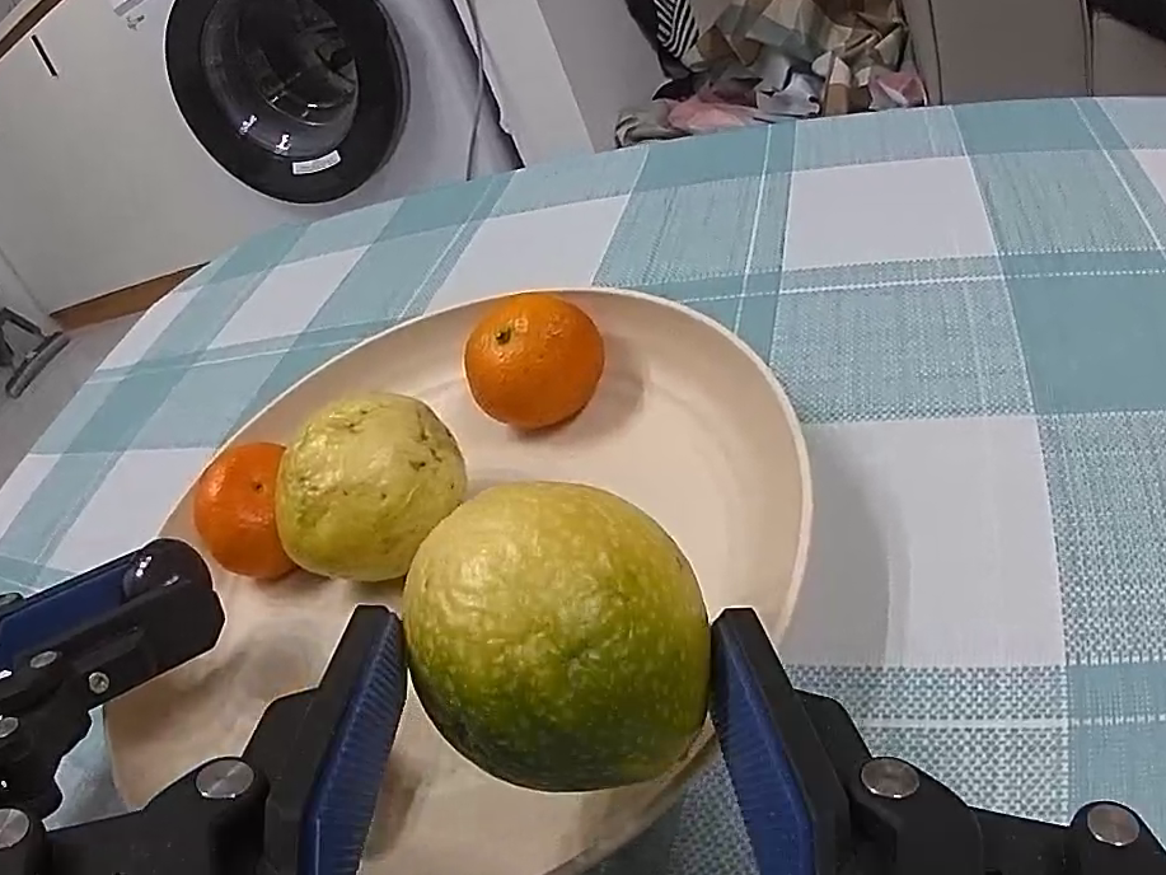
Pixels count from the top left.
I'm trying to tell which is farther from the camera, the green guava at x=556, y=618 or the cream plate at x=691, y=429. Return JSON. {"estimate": "cream plate"}
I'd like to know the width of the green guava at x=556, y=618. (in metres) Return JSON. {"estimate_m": 0.043}
